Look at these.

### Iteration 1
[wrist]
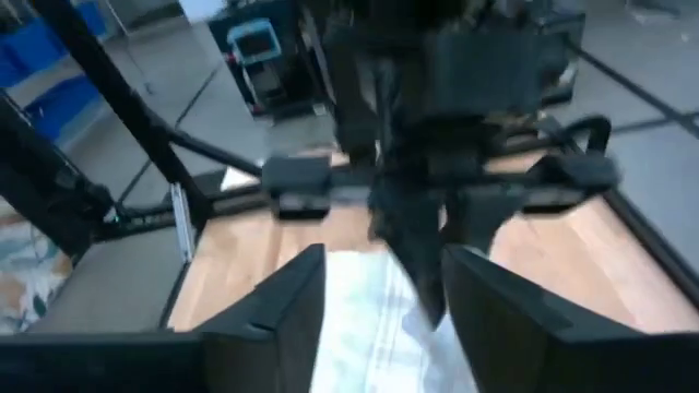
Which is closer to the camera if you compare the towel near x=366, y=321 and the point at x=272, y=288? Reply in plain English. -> Between the towel near x=366, y=321 and the point at x=272, y=288, the one that comes first in depth is the point at x=272, y=288.
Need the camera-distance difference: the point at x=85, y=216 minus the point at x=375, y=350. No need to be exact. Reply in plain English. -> Depth-wise, the point at x=85, y=216 exceeds the point at x=375, y=350 by 30 cm.

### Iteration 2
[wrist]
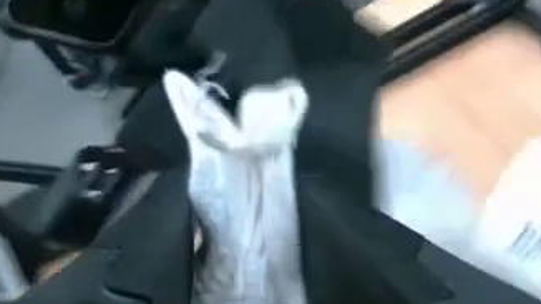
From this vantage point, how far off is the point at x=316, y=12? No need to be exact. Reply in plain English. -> Relative to the camera, the point at x=316, y=12 sits at a depth of 14 cm.
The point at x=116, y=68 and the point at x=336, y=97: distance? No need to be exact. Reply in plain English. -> A string stretched from the point at x=116, y=68 to the point at x=336, y=97 would measure 7 cm.
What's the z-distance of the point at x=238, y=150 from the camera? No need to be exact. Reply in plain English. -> The distance between the lens and the point at x=238, y=150 is 10 cm.
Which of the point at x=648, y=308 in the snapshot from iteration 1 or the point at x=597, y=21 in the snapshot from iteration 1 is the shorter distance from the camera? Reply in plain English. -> Of the point at x=597, y=21 in the snapshot from iteration 1 and the point at x=648, y=308 in the snapshot from iteration 1, the one nearer the lens is the point at x=648, y=308 in the snapshot from iteration 1.
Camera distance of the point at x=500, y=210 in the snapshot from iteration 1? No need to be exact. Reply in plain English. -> The camera is separated from the point at x=500, y=210 in the snapshot from iteration 1 by 17 cm.
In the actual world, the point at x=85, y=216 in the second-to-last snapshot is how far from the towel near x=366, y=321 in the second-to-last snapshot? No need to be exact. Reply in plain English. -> A string stretched from the point at x=85, y=216 in the second-to-last snapshot to the towel near x=366, y=321 in the second-to-last snapshot would measure 67 cm.
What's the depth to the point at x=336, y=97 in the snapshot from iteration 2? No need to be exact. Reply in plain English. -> From the look of it, the point at x=336, y=97 in the snapshot from iteration 2 is 15 cm from the camera.
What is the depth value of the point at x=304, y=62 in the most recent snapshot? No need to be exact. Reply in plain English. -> From where the picture was taken, the point at x=304, y=62 in the most recent snapshot is about 14 cm away.
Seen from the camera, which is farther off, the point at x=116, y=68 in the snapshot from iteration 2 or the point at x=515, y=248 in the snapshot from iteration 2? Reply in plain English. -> Seen from the camera, of the point at x=116, y=68 in the snapshot from iteration 2 and the point at x=515, y=248 in the snapshot from iteration 2 the further one is the point at x=515, y=248 in the snapshot from iteration 2.
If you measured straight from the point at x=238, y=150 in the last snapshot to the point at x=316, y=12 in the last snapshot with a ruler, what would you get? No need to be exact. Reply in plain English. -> The estimated distance from the point at x=316, y=12 in the last snapshot to the point at x=238, y=150 in the last snapshot is 6 cm.
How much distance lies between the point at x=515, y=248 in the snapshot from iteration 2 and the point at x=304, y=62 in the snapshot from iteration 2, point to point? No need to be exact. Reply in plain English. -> The distance of the point at x=515, y=248 in the snapshot from iteration 2 from the point at x=304, y=62 in the snapshot from iteration 2 is about 44 cm.
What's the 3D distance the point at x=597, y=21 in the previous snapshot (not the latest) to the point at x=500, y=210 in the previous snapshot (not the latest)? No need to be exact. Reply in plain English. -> The segment joining the point at x=597, y=21 in the previous snapshot (not the latest) and the point at x=500, y=210 in the previous snapshot (not the latest) has a length of 389 cm.
